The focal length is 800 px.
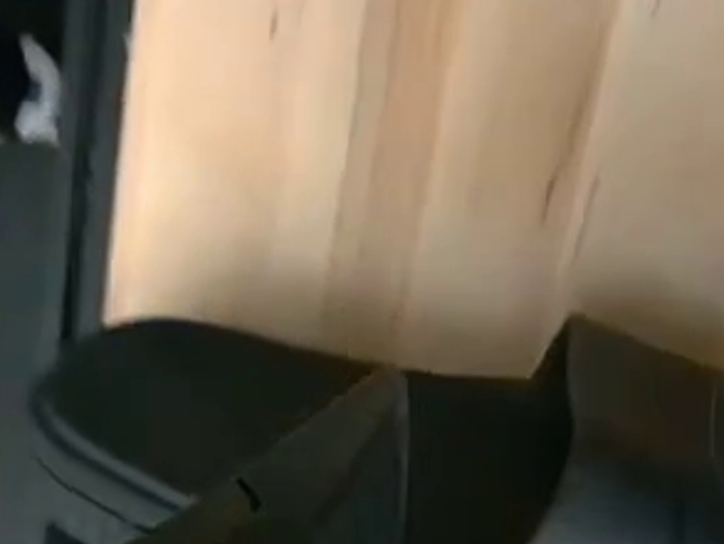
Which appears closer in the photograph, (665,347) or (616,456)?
(616,456)

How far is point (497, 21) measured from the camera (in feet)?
0.795

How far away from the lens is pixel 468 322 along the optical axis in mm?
262

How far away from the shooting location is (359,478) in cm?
7.8

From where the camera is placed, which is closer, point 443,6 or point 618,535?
point 618,535

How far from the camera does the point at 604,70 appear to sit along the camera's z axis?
237 millimetres

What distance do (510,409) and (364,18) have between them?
0.421 ft

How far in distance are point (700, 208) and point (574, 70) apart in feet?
0.190

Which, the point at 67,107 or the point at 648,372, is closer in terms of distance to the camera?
the point at 648,372

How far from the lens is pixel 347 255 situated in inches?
10.56

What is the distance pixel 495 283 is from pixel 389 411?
0.171 m

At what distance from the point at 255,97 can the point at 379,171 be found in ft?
0.150

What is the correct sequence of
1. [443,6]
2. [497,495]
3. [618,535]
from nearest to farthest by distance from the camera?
1. [618,535]
2. [497,495]
3. [443,6]

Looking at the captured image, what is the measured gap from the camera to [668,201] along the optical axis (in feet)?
0.785

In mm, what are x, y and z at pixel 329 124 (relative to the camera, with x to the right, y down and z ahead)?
(-9, -47, 261)

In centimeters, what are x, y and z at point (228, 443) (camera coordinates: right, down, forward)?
(-3.3, 4.4, 21.7)

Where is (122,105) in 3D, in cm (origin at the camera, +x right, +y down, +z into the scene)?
(-7.6, -5.4, 27.7)

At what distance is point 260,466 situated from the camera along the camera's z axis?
8.0cm

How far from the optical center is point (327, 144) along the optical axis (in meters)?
0.263

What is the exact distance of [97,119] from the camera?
28.0 cm

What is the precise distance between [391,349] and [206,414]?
0.068 m

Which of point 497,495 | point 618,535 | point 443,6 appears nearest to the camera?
point 618,535
